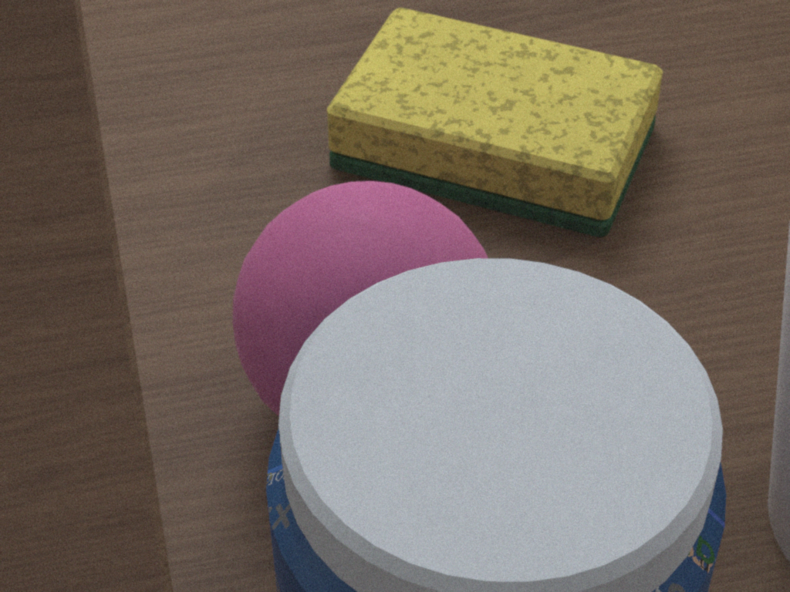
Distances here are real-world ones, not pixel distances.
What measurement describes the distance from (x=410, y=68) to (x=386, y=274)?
0.440 ft

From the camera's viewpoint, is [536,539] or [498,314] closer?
[536,539]

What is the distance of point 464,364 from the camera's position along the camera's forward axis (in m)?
0.268

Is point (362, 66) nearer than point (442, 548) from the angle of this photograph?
No

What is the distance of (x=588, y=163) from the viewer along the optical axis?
43.2 centimetres

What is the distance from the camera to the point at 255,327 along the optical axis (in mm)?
357

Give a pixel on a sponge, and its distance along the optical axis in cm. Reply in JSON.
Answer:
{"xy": [496, 120], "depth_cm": 44.6}

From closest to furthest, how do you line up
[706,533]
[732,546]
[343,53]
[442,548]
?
[442,548] < [706,533] < [732,546] < [343,53]

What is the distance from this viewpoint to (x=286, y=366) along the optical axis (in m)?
0.353

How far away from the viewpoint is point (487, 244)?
444 mm

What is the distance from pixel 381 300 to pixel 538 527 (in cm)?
5.7

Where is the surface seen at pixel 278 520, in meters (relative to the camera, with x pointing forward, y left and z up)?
(0.268, 0.021, -0.040)

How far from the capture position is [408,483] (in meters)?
0.250

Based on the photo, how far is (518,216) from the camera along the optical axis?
1.484 ft

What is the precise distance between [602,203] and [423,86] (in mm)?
66

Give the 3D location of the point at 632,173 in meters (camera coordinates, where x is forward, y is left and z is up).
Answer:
(0.460, -0.072, 0.037)

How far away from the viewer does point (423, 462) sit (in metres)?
0.253

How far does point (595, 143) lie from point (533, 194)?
2.3 cm
